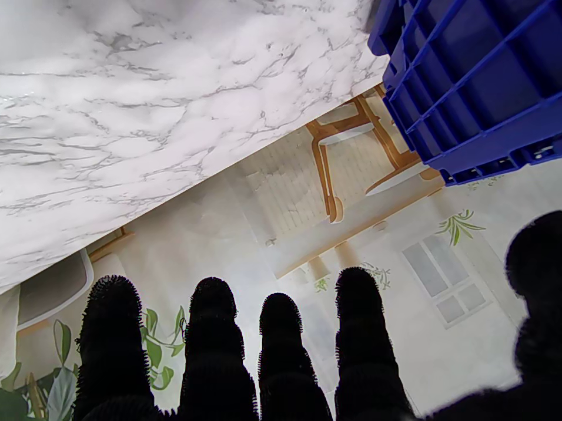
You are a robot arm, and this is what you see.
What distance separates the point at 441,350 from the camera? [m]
0.541 m
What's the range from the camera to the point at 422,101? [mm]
207 mm
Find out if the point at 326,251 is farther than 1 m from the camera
No
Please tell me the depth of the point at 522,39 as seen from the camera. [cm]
10.9 cm
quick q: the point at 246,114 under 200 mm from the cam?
No
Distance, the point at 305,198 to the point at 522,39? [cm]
47.1 cm
